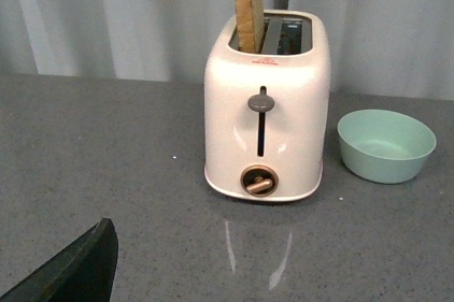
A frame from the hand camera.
Tell me how far the end effector's fingertips are from the cream toaster.
Answer: 29.0 cm
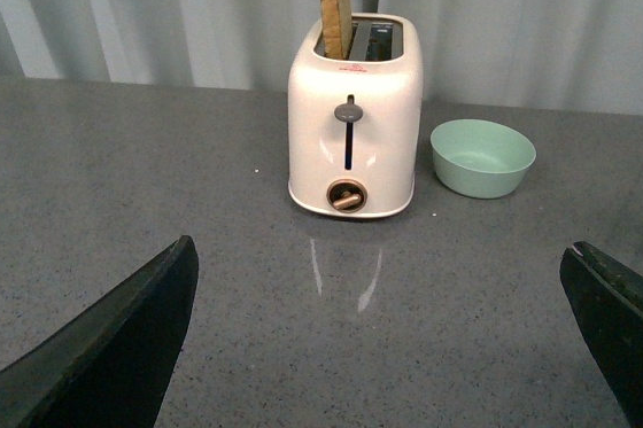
Tell me how far the end effector's fingertips are from the cream toaster.
Answer: 29.1 cm
